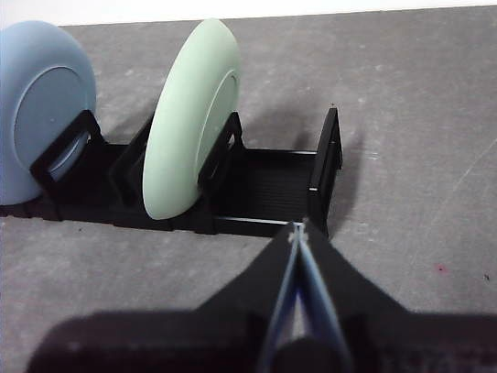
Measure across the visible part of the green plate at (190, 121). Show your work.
Real size ≈ 17.8 cm
Edges: (150, 215), (228, 28)
Size in the image = √((228 - 150)² + (215 - 28)²) = 203 px
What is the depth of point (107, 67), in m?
0.726
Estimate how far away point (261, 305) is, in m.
0.080
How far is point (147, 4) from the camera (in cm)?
83.8
